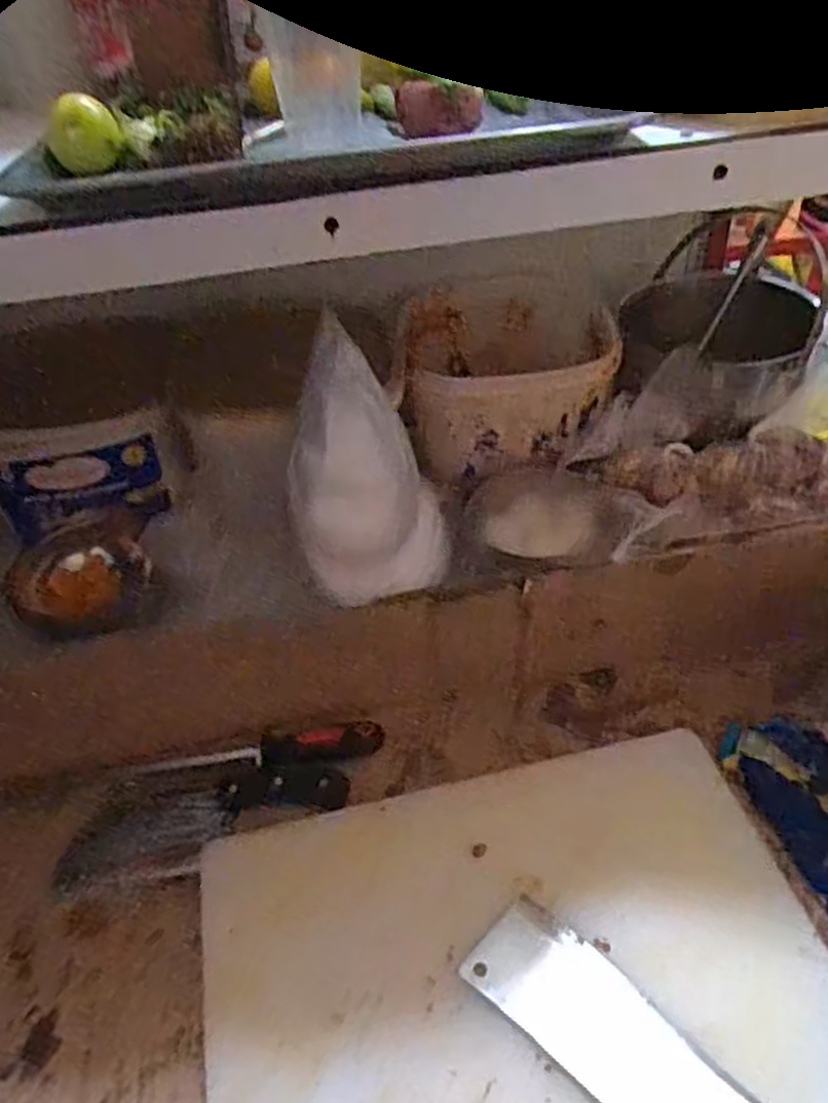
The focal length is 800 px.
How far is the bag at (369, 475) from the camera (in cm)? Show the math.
Opposite edges: (324, 307), (414, 592)
Actual size ≈ 24.0 cm
Size in pixels = √((414 - 324)² + (592 - 307)²) = 299 px
Depth = focal length · actual size / size in pixels = 800 · 24.0 / 299 = 64.2 cm
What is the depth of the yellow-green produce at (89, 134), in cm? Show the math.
Opposite edges: (79, 92), (79, 177)
Actual size ≈ 5.2 cm
Size in pixels = 177 - 92 = 85 px
Depth = focal length · actual size / size in pixels = 800 · 5.2 / 85 = 48.9 cm
